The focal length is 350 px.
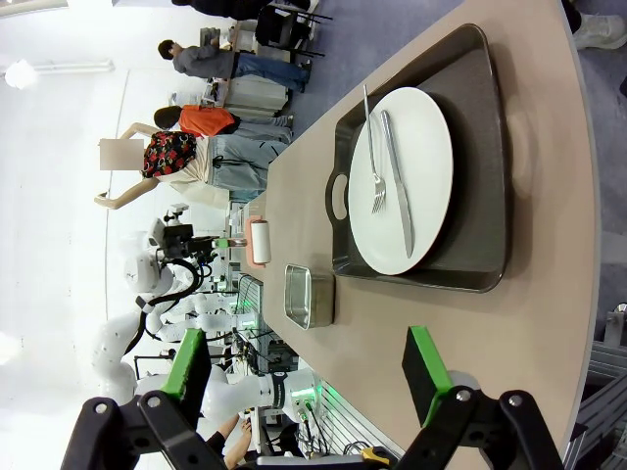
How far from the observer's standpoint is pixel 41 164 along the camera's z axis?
13.088 ft

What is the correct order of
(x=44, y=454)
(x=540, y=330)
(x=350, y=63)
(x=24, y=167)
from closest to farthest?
(x=540, y=330) → (x=350, y=63) → (x=44, y=454) → (x=24, y=167)

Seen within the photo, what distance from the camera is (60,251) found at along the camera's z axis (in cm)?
414.9

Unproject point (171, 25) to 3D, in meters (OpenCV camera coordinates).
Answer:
(-1.989, -3.011, 4.038)

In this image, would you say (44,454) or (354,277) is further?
(44,454)

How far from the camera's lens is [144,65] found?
4.60m

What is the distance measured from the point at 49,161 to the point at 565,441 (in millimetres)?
5741

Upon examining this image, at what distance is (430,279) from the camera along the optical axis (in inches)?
15.69

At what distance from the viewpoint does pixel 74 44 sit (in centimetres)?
372.4

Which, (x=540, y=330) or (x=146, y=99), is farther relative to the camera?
(x=146, y=99)

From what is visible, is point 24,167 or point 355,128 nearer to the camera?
point 355,128

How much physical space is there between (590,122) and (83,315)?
5.54 metres

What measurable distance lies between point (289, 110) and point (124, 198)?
317.0cm

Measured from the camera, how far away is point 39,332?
12.882ft

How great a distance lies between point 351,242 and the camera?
2.060 feet

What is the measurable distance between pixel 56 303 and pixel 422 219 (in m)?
5.38

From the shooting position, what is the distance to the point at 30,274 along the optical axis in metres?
3.92

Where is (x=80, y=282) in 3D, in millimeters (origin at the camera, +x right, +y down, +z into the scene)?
(-3336, 583, 4294)

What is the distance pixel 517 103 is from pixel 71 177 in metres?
5.44

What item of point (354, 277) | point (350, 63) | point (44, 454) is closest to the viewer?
point (354, 277)

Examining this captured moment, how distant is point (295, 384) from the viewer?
1.13 metres

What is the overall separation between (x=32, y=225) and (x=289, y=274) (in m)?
5.06

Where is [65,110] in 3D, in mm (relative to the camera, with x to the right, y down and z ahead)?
(-3722, -1965, 4119)
